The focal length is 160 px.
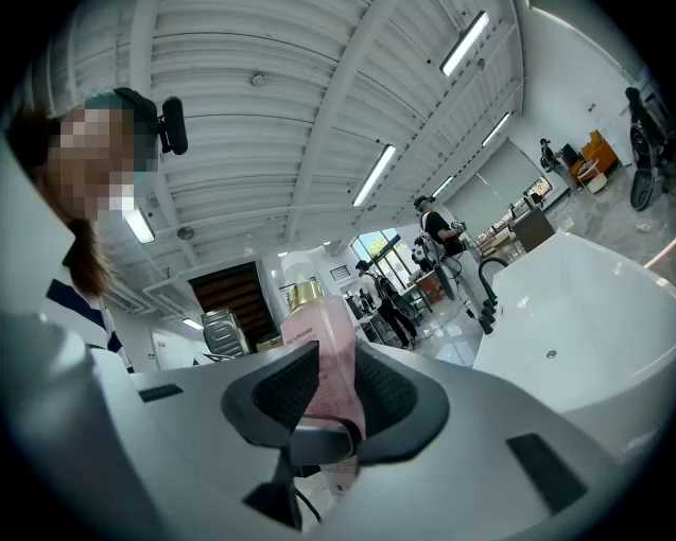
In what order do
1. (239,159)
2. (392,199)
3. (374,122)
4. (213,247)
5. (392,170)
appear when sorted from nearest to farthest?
(239,159), (374,122), (213,247), (392,170), (392,199)

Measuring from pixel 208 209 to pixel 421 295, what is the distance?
4.097 m

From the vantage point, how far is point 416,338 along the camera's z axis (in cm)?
243.4

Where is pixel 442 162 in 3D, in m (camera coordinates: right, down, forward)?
(2.640, -2.708, 3.136)

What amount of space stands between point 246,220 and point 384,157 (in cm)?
215.6

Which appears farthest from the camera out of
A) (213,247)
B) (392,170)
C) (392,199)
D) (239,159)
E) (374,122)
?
(392,199)

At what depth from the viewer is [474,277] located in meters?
1.294

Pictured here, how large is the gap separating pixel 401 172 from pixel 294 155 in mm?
2042

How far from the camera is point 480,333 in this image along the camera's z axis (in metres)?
1.367

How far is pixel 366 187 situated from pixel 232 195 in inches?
75.24

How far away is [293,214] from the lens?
7.802 ft

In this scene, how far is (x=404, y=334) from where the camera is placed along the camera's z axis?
2.326 meters

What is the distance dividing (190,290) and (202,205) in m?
1.674

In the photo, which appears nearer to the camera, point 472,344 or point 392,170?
point 472,344

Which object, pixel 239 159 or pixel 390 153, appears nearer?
pixel 239 159

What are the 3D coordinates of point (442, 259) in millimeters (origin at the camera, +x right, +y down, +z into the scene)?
(1077, -110, 1484)

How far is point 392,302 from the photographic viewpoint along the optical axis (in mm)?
2466

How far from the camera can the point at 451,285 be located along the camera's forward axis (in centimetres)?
143.3

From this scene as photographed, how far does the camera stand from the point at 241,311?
3.137m

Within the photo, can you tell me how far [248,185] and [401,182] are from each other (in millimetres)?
3179

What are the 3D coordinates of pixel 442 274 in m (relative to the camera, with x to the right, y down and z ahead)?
(1.090, 0.045, 1.506)

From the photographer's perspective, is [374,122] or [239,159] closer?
[239,159]

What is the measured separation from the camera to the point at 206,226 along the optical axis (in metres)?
1.707
